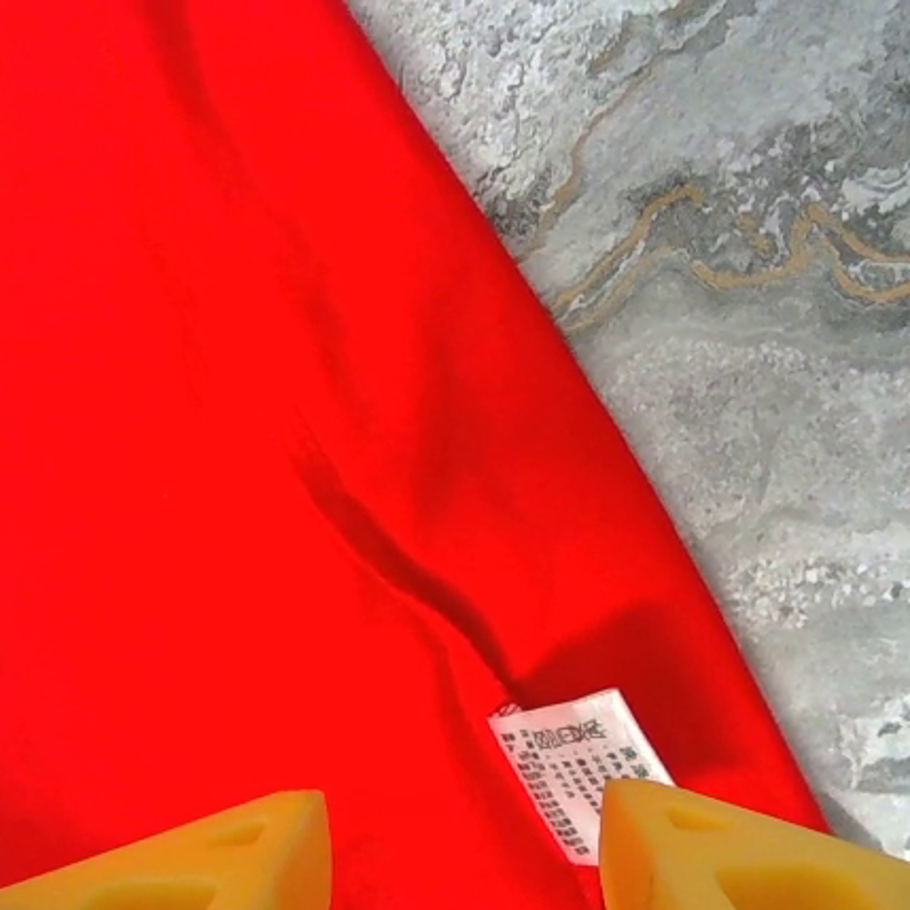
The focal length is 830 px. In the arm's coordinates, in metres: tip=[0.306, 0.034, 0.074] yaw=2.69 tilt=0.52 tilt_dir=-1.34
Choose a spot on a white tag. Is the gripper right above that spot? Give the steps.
White tag: at (575, 768)
Going straight down, the gripper lands at: (559, 708)
Offset right in the picture ≈ 0.002 m
Offset up in the picture ≈ -0.011 m
Picture right, in the arm's axes = (cos(yaw), sin(yaw)) = (cos(2.69), sin(2.69)) = (-0.900, 0.436)
Picture up, in the arm's axes = (-sin(yaw), cos(yaw)) = (-0.436, -0.900)
Move = offset right × picture right + offset up × picture up = 0.002 × (-0.900, 0.436) + (-0.011) × (-0.436, -0.900) = (0.003, 0.011) m
New position = tip + move = (0.306, 0.034) + (0.003, 0.011) = (0.309, 0.045) m
Distance to move = √(0.003² + 0.011²) = 0.011 m
Lined up (within 0.02 m)? 0.011 < 0.02, so yes
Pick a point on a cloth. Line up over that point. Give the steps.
Cloth: at (92, 425)
Going straight down, the gripper lands at: (559, 708)
Offset right in the picture ≈ -0.102 m
Offset up in the picture ≈ 0.052 m
Picture right, in the arm's axes = (cos(yaw), sin(yaw)) = (cos(2.69), sin(2.69)) = (-0.900, 0.436)
Picture up, in the arm's axes = (-sin(yaw), cos(yaw)) = (-0.436, -0.900)
Move = offset right × picture right + offset up × picture up = -0.102 × (-0.900, 0.436) + 0.052 × (-0.436, -0.900) = (0.069, -0.091) m
New position = tip + move = (0.306, 0.034) + (0.069, -0.091) = (0.375, -0.057) m
Distance to move = √(0.069² + (-0.091)²) = 0.114 m
Lined up to begin with (within 0.02 m)? 0.114 ≥ 0.02, so no
